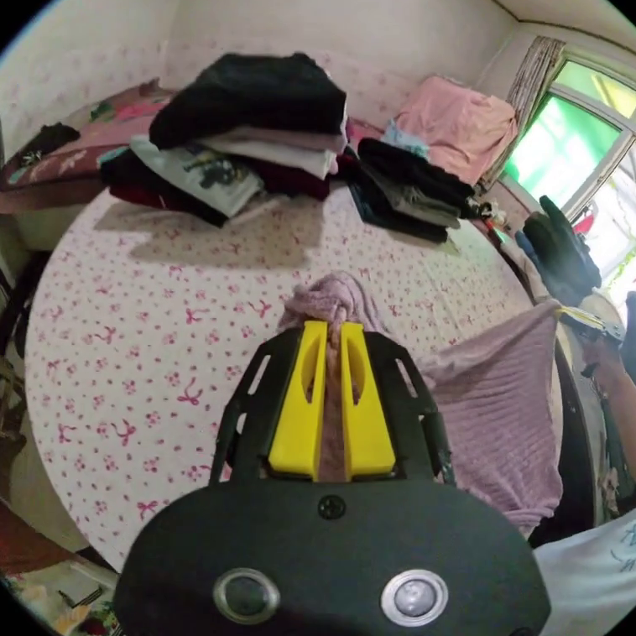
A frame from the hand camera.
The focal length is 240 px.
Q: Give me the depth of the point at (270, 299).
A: Roughly 14.3 inches.
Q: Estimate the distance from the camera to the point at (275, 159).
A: Roughly 15.3 inches.
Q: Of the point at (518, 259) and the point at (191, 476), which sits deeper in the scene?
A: The point at (518, 259).
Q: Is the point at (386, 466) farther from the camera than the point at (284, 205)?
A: Nope.
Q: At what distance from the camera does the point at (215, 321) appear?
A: Roughly 12.5 inches.
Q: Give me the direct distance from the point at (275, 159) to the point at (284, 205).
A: Roughly 5.2 inches.
